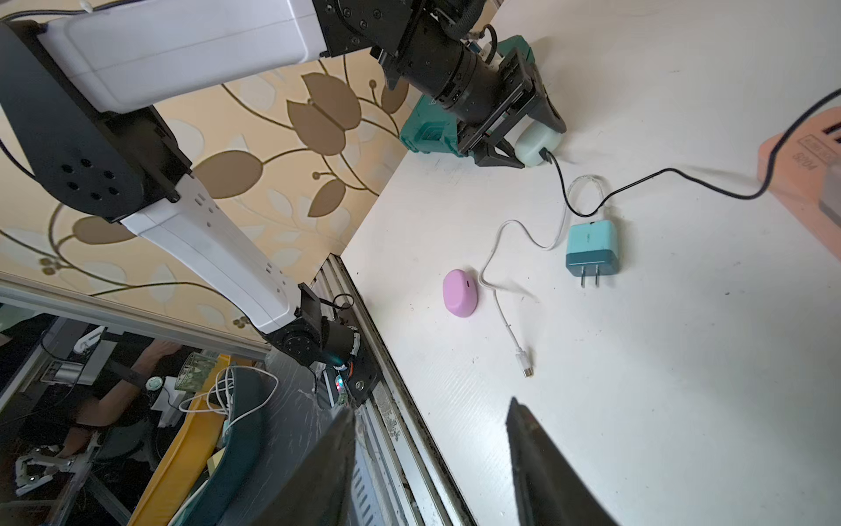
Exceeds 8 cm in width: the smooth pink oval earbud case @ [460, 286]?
no
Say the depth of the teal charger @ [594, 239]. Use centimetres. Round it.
28 cm
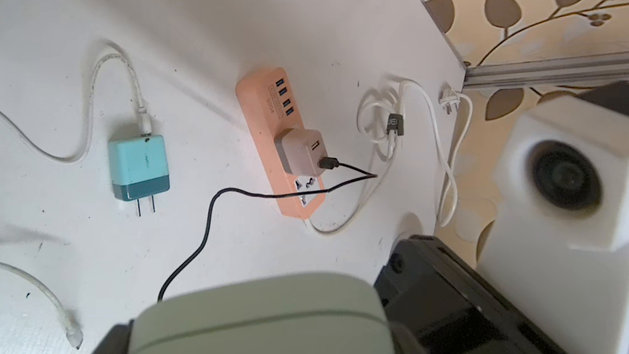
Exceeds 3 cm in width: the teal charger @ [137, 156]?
yes
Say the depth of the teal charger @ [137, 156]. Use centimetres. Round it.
30 cm
